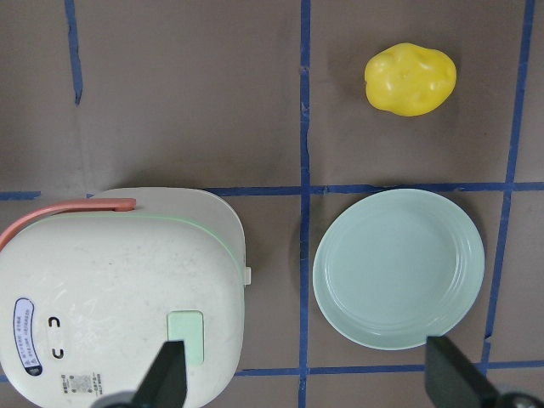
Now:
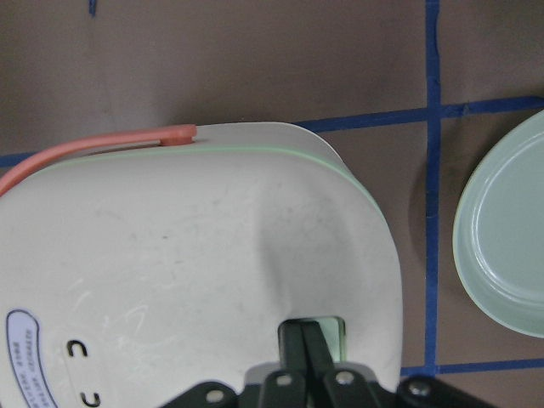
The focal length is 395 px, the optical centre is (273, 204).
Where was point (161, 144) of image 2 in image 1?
[114, 209]
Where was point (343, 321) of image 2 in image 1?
[202, 314]
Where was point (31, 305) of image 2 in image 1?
[32, 295]
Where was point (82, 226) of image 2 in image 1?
[66, 254]
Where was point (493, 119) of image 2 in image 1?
[343, 197]
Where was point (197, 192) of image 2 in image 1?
[129, 241]
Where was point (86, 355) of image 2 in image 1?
[59, 326]
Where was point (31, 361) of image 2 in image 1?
[25, 328]
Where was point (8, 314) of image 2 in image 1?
[17, 300]
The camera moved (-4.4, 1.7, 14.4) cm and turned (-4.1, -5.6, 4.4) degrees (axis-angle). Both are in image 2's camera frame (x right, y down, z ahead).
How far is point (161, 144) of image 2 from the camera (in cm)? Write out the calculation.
Same point in image 1: (114, 209)
Lens distortion: small
Corrected for the turn = (114, 209) rotated by (4.1, 5.6, -4.4) degrees = (157, 191)
Shift in y = 191 − 144 = 47 px
Pixels from centre = 191 − 204 = -13 px
Depth = (focal length × move down − pixels from centre × move ahead) / shift = (395 × 1.7 − (-13) × 14.4) / 47 = (671.5 − (-187.2)) / 47 = 858.7 / 47 = 18.3 cm
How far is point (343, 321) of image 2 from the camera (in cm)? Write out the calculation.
Same point in image 1: (202, 314)
Lens distortion: small
Corrected for the turn = (202, 314) rotated by (4.1, 5.6, -4.4) degrees = (249, 286)
Shift in x = 249 − 343 = -94 px
Pixels from centre = 249 − 273 = -24 px
Depth = (focal length × move right − pixels from centre × move ahead) / shift = (395 × (-4.4) − (-24) × 14.4) / (-94) = (-1738 − (-345.6)) / (-94) = -1392.4 / (-94) = 14.8 cm
